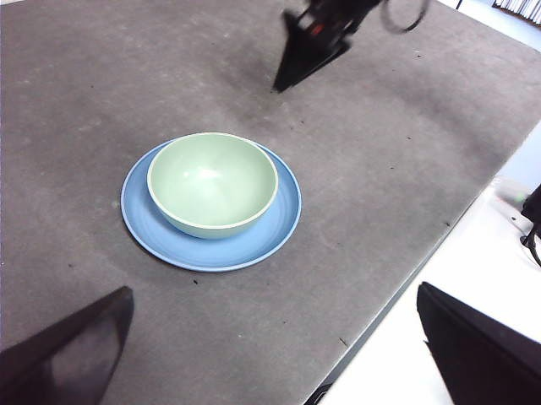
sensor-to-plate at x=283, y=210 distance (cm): 45.7
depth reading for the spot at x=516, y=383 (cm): 7.7
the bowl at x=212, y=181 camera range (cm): 47.0
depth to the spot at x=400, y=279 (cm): 43.2
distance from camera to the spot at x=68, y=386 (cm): 9.1
